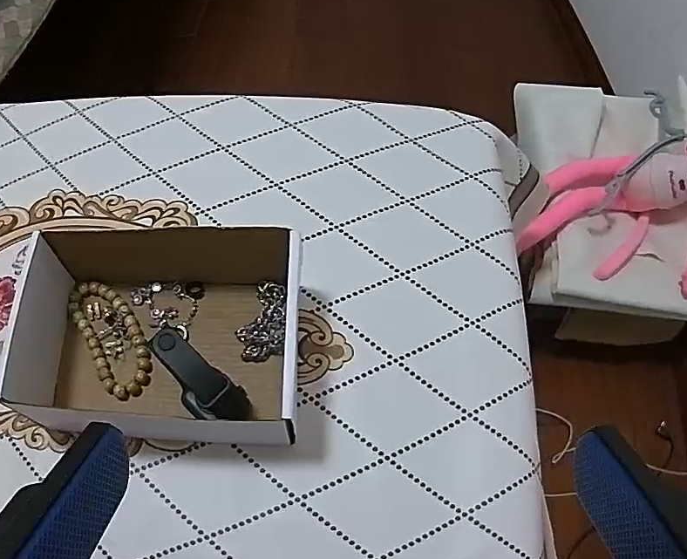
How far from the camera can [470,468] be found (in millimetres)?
334

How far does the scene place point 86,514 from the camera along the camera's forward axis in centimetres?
8.1

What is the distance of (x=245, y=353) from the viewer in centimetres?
35.9

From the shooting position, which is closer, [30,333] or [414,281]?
[30,333]

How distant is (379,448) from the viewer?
339 mm

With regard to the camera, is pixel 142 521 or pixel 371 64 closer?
pixel 142 521

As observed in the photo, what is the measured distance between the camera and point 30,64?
1.141 metres

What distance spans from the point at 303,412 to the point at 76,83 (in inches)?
44.46

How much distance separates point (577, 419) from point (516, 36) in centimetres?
100.6

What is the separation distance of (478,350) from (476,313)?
0.029m

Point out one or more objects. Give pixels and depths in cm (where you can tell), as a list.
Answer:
- small open cardboard box [28,313]: 30.5 cm
- thin charm chain [167,292]
- pink plush toy [658,197]: 71.9 cm
- silver chain [264,323]
- black band [202,374]
- tan bead bracelet [111,339]

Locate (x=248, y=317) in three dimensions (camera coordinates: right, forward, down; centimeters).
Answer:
(-6.7, 37.6, 2.7)

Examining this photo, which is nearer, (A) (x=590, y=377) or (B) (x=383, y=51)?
(A) (x=590, y=377)

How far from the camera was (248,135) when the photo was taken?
1.505 feet

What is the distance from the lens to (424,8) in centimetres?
130.8

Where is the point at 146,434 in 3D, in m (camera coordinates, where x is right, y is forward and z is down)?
(-0.127, 0.320, 0.100)

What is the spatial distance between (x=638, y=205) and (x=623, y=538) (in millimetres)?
806

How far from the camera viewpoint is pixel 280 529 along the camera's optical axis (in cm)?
31.1
